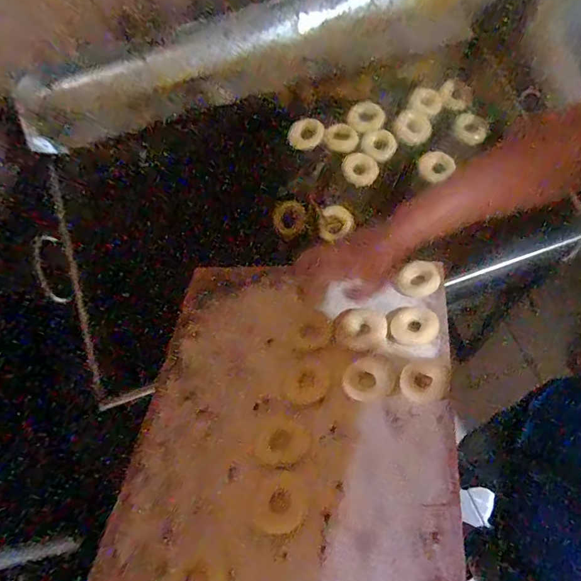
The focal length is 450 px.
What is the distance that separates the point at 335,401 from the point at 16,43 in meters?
0.741

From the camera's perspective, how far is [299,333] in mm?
674

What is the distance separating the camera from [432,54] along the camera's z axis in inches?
36.52

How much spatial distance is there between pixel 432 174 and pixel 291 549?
728mm

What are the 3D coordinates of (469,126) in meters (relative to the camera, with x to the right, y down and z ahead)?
(0.369, -0.331, 0.913)

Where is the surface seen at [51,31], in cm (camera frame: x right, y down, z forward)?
(-36.3, -39.9, 81.9)

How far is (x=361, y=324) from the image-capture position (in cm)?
67.1

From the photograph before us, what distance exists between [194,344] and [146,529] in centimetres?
25.6

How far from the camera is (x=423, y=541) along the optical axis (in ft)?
1.565

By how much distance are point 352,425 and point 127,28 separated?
0.744 m

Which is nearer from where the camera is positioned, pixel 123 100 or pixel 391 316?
pixel 391 316

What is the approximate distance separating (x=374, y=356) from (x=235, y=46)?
0.631m

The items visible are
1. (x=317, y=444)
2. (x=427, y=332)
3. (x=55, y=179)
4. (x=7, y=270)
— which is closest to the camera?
(x=317, y=444)

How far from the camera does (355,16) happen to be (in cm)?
91.0

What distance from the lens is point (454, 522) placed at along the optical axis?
477mm

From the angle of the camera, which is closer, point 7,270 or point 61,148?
point 7,270

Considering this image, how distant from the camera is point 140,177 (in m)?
0.903

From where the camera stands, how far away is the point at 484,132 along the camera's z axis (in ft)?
2.945

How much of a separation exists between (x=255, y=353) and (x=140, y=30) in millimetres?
584

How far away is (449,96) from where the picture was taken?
0.947 metres

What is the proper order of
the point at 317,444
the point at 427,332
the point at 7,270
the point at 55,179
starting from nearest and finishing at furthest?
the point at 317,444
the point at 427,332
the point at 7,270
the point at 55,179

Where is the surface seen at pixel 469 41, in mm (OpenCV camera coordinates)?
(358, -490, 900)

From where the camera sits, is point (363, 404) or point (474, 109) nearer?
point (363, 404)
